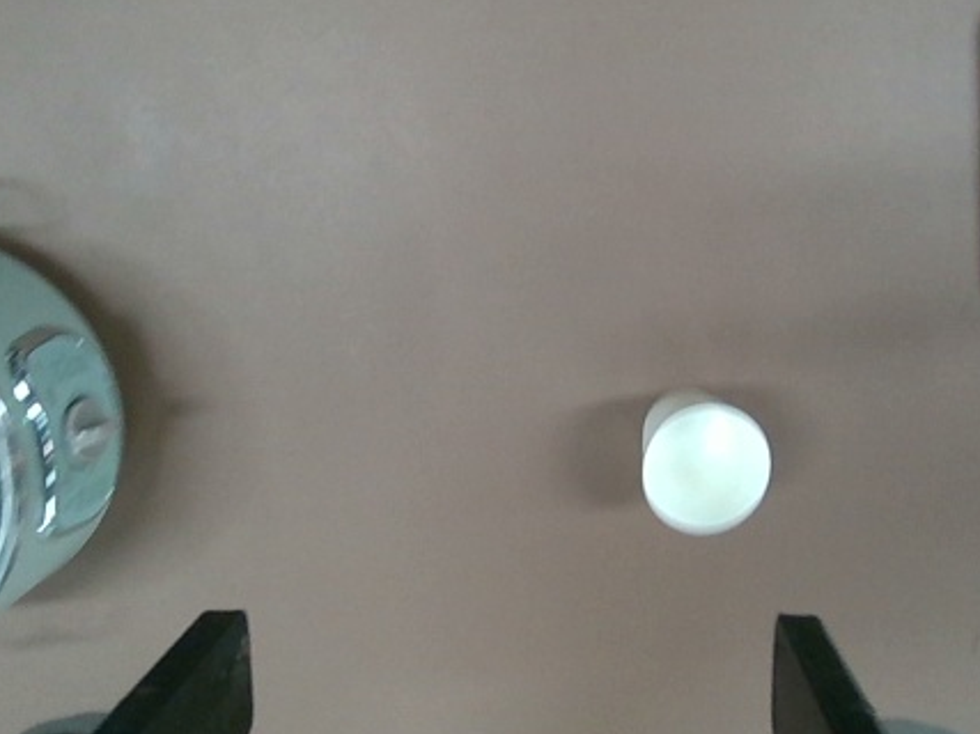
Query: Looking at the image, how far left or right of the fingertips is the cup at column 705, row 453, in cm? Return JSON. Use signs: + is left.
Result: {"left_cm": -9.5}
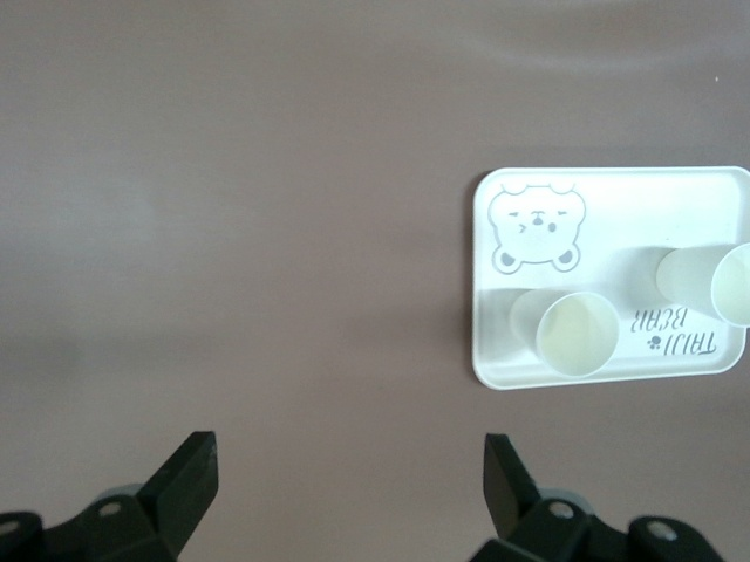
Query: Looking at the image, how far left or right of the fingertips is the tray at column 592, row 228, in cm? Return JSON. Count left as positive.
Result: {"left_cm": -22.8}
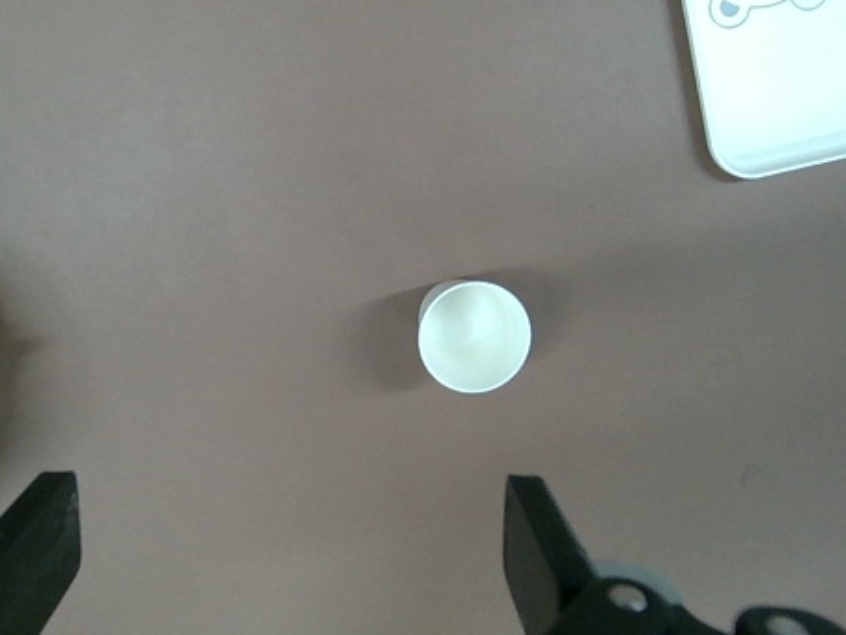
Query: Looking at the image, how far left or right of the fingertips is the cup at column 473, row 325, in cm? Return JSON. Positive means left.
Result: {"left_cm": -10.7}
